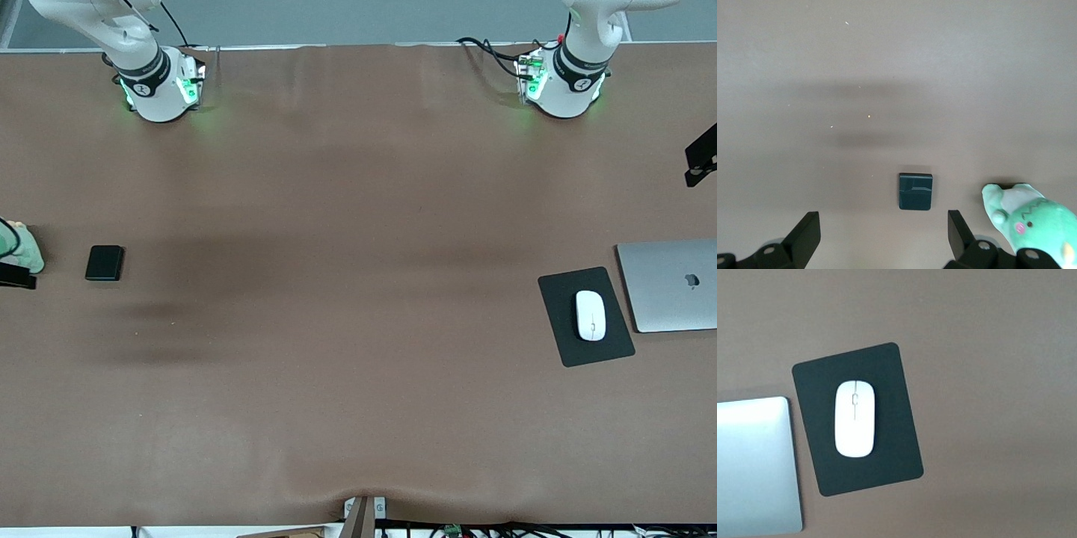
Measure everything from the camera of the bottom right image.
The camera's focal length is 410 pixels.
- Looking at the white mouse at x=855, y=418, how wide is it in centimetres?
- In reality, the white mouse at x=855, y=418 is 6.0 cm wide.
- Determine the length of the white mouse at x=855, y=418. Give it in centimetres.
- The object referred to as the white mouse at x=855, y=418 is roughly 11.4 cm long.
- What distance separates the white mouse at x=855, y=418 from the camera in centimetres?
- The camera is separated from the white mouse at x=855, y=418 by 60.9 cm.
